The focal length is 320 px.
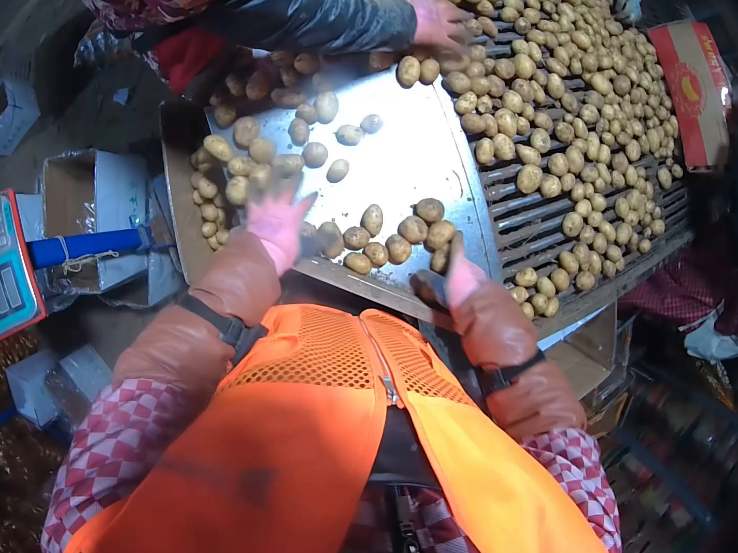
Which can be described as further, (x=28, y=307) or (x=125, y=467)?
(x=28, y=307)

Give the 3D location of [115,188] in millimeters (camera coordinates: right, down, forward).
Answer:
(-710, -251, 670)

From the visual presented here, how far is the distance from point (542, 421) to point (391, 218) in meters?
0.401

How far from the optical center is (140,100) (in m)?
1.004

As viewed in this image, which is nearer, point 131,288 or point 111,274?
point 111,274

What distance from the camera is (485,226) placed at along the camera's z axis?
56.3cm

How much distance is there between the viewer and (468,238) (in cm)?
56.6

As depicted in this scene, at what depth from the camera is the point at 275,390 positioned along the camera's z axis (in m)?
0.229

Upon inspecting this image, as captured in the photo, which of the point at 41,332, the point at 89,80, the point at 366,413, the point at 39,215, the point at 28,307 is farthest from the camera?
the point at 41,332

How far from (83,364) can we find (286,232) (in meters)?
1.408

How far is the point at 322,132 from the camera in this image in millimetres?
506

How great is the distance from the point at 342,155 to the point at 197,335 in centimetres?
37.0

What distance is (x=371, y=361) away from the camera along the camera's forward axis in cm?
29.6

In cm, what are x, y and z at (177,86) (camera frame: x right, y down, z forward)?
(-33.2, -35.0, 42.4)

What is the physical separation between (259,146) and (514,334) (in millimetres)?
470

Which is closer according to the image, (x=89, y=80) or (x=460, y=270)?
(x=460, y=270)

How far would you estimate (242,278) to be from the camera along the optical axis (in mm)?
367

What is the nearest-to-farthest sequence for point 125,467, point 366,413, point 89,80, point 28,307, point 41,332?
point 125,467
point 366,413
point 28,307
point 89,80
point 41,332

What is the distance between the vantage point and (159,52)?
33.5 centimetres

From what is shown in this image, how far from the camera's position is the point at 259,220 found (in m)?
0.441

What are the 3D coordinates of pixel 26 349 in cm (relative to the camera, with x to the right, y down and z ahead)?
(-187.1, 45.9, 95.1)

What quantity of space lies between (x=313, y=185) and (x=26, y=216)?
37.29 inches

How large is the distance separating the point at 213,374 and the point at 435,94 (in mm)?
567
